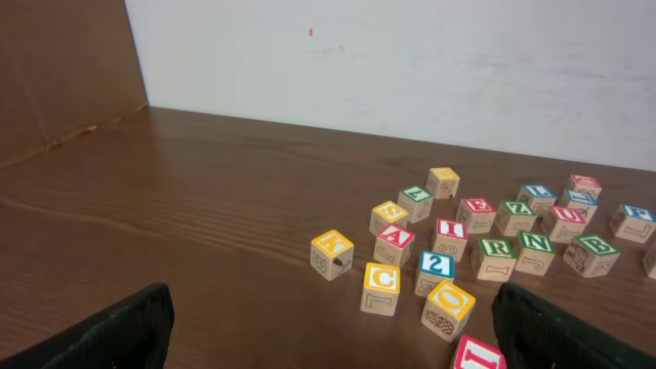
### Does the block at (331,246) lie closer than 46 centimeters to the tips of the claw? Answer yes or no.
Yes.

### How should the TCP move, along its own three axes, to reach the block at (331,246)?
0.1 centimeters right, 11.5 centimeters down, 18.2 centimeters forward.

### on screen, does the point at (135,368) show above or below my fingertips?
Below.

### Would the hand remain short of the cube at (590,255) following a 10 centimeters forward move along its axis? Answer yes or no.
Yes.

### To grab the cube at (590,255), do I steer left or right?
Right.

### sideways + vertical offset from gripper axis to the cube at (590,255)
25.5 centimeters right, 13.2 centimeters down.

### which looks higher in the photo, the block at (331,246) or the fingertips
The block at (331,246).

